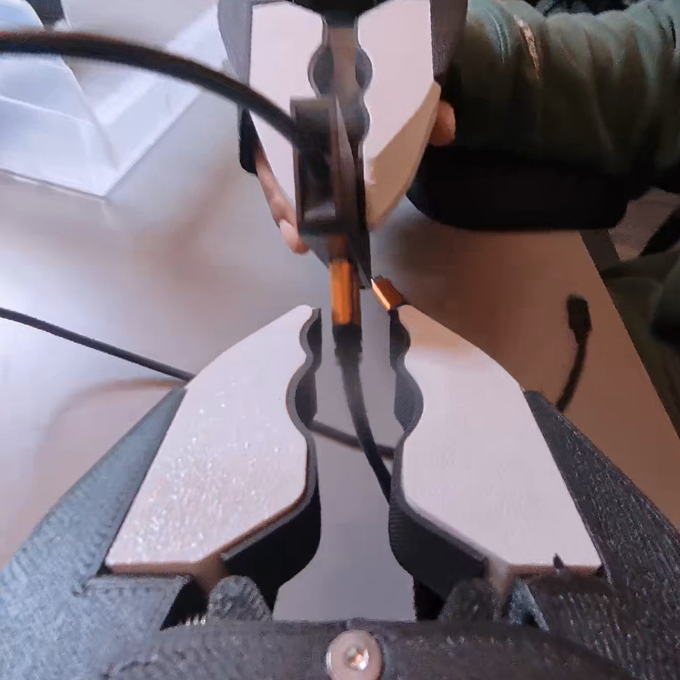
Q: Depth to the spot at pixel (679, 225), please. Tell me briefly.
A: About 63 cm from the camera.
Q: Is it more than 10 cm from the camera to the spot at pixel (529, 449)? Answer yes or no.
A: No
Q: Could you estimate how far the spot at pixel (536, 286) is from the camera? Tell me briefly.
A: Estimated at 29 cm.
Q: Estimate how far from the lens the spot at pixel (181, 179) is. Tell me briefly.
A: 30 cm.
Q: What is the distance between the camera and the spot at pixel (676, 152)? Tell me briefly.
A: 30 cm.
